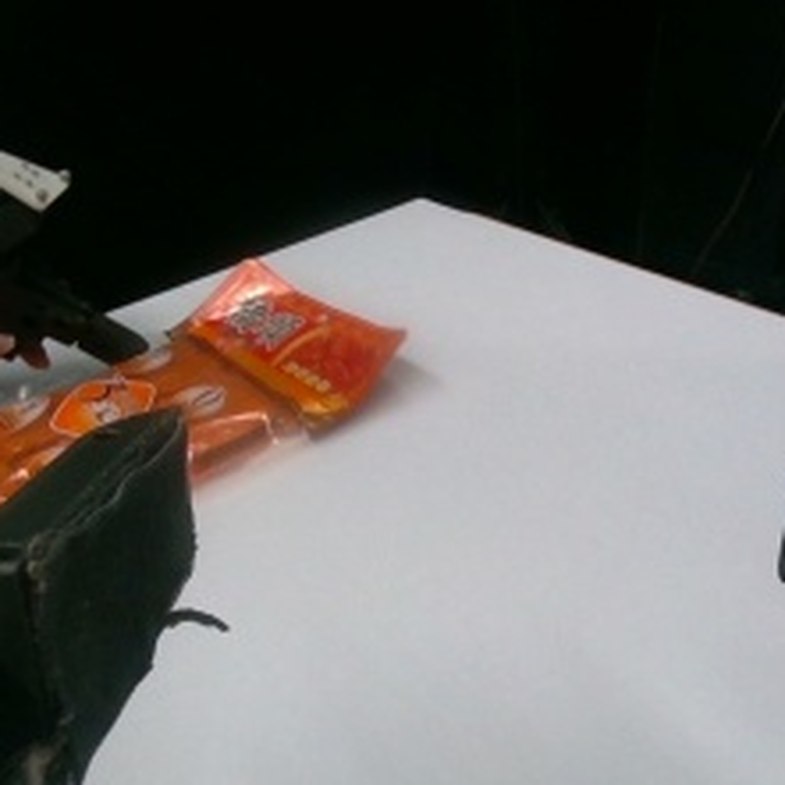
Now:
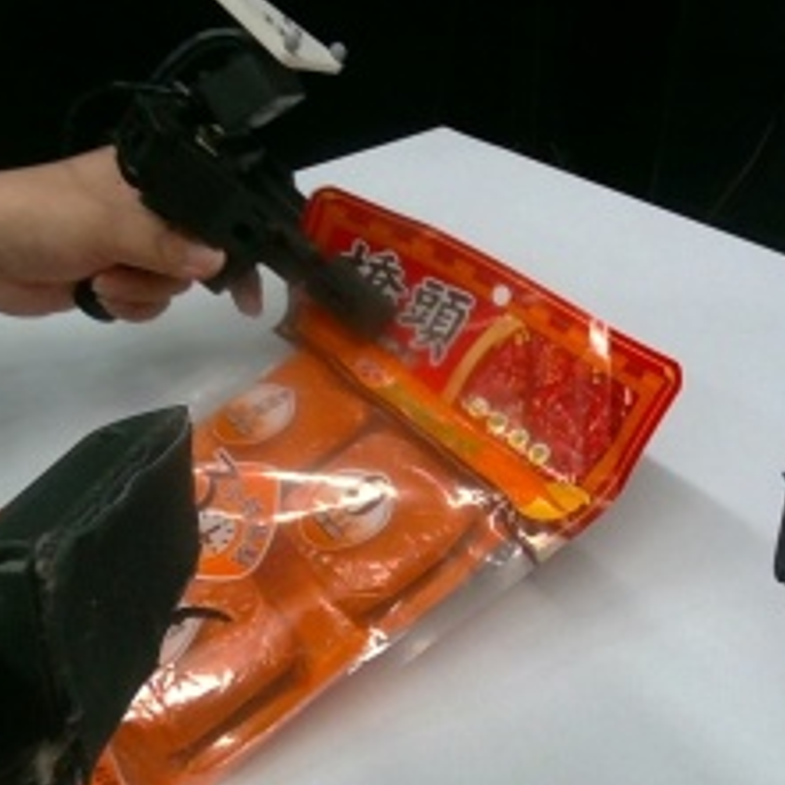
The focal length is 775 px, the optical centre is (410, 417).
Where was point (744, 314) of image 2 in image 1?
[709, 364]
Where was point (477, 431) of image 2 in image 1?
moved
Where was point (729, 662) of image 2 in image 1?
[696, 715]
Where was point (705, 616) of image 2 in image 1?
[671, 669]
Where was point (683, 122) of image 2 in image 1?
[664, 175]
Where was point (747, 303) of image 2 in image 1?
[713, 353]
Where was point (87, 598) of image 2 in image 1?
on the gripper
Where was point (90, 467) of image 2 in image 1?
on the gripper
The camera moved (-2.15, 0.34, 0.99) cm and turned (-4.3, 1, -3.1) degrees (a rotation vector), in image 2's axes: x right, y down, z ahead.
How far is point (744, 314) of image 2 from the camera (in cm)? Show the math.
Same point in image 1: (709, 364)
Lens distortion: small
With the camera's turn undone = (709, 364) rotated by (4.3, -1, 3.1) degrees = (700, 322)
Shift in x = 700 - 744 = -44 px
Pixels from centre = 700 - 410 = 290 px
Depth = (focal length · move right - pixels from centre · move ahead) / shift = (775 · (-2.15) - 290 · 0.99) / (-44) = (-1666.25 - 287.1) / (-44) = -1953.35 / (-44) = 44.4 cm
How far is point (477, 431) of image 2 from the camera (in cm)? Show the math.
Same point in image 1: it moved, so can't triangulate
Estimated depth ≈ 31.3 cm
